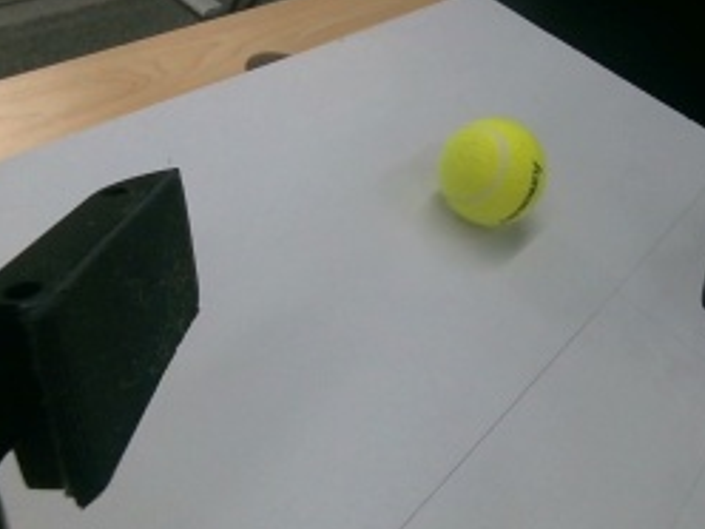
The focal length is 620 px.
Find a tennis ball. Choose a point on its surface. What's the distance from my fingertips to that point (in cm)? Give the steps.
Where the fingertips would meet: pixel (438, 229), depth ≈ 10.8 cm
Tennis ball: pixel (493, 157), depth ≈ 35.6 cm
Forward = object depth - fingertip depth = 35.6 - 10.8 = 24.8 cm
Right of the fingertips ≈ 4.2 cm
Down from the fingertips ≈ -5.2 cm
Distance = √(forward² + right² + down²) = √(24.8² + 4.2² + (-5.2)²) = 25.7 cm
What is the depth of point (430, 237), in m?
0.39
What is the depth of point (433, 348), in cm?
32.9
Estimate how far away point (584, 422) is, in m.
0.32
